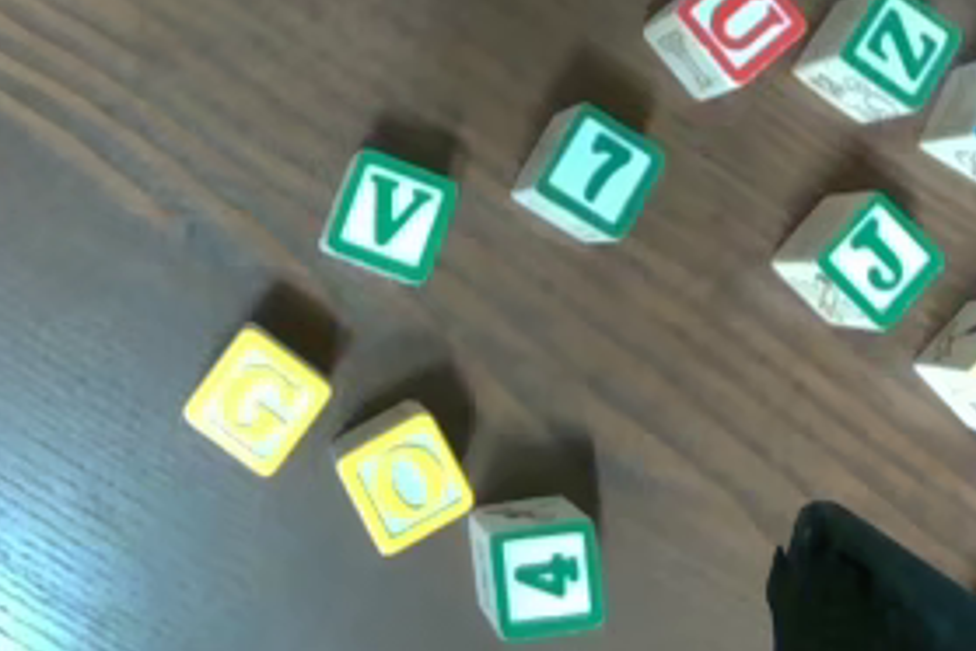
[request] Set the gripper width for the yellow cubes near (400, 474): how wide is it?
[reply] It's about 30 millimetres across.
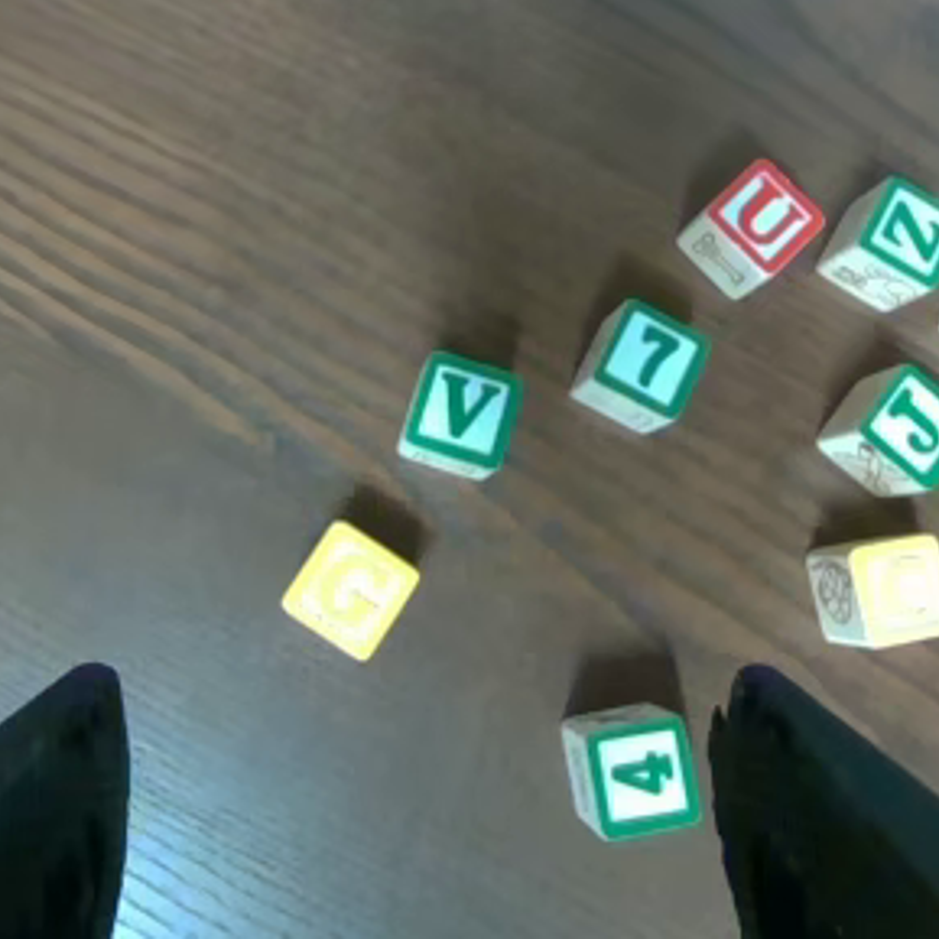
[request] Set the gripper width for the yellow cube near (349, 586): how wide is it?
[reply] It's about 32 millimetres across.
